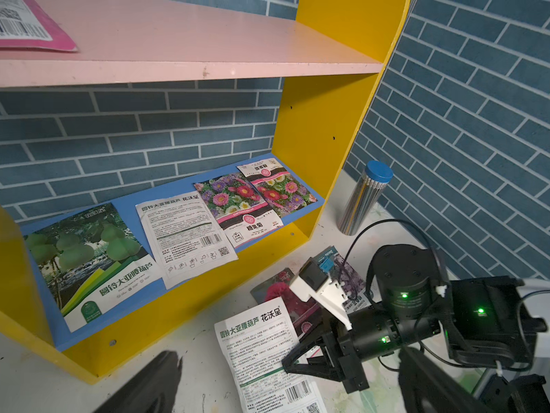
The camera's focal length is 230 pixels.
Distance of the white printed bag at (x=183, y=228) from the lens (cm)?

Approx. 39.8 centimeters

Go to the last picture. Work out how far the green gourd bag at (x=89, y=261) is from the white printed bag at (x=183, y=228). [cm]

Approx. 12.7 centimeters

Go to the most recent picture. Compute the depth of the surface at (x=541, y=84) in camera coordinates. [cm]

Approx. 47.5 centimeters

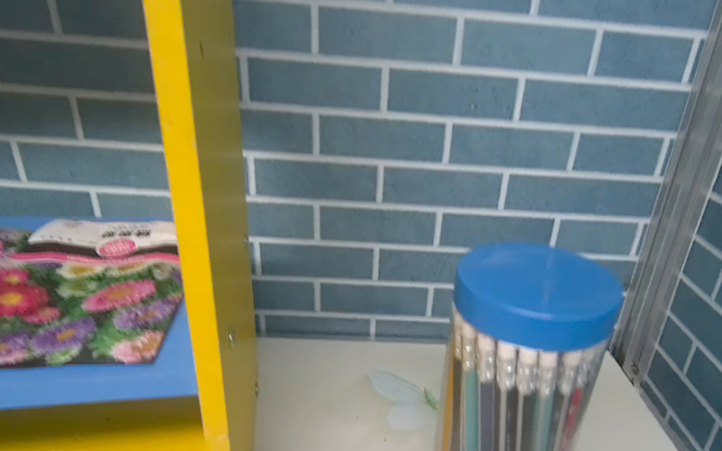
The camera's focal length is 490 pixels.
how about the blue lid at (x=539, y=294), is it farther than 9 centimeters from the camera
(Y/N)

Y

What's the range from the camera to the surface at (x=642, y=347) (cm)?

Approx. 53.3 centimeters

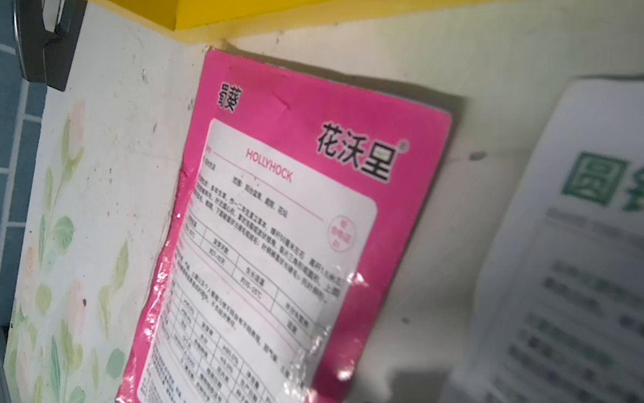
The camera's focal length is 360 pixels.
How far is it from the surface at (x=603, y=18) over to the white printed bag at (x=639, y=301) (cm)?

Approx. 5.0 centimeters

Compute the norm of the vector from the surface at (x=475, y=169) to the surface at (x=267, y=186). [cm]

Approx. 6.9 centimeters

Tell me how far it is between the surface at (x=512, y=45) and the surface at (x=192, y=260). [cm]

Approx. 13.2 centimeters

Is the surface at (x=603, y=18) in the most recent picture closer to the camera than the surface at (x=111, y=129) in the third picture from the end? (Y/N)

Y

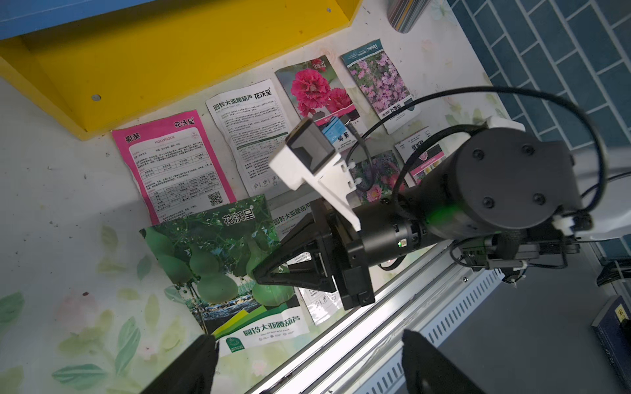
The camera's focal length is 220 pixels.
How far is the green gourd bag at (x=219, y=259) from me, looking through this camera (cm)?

Approx. 18.8 centimeters

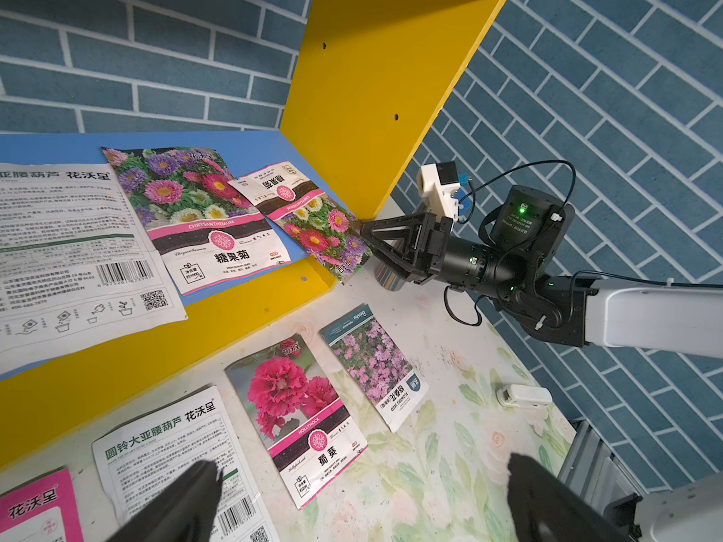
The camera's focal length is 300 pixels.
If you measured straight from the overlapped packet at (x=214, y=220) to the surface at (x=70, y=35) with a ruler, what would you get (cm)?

Approx. 25.4 centimeters

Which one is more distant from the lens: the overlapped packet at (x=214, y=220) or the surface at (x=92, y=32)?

The surface at (x=92, y=32)

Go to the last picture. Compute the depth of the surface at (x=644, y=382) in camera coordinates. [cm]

Approx. 55.5 centimeters

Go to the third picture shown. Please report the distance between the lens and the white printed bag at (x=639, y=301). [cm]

Approx. 6.9 centimeters

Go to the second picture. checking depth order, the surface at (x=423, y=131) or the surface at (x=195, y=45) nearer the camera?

The surface at (x=195, y=45)

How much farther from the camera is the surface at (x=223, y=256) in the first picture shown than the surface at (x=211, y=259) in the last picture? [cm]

10.3 centimeters

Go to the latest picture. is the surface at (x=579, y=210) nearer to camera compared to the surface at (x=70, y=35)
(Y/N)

N

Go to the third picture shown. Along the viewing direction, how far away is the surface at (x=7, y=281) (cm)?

Approx. 43.1 centimeters

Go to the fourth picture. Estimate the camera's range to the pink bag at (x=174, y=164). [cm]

Approx. 30.7 centimeters

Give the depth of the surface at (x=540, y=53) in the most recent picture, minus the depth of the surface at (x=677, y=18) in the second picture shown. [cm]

12.7 centimeters

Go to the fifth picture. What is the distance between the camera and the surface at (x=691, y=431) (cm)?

Approx. 52.2 centimeters

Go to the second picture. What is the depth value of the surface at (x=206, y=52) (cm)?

Approx. 23.7 centimeters

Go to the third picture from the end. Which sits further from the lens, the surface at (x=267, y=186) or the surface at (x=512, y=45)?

The surface at (x=267, y=186)

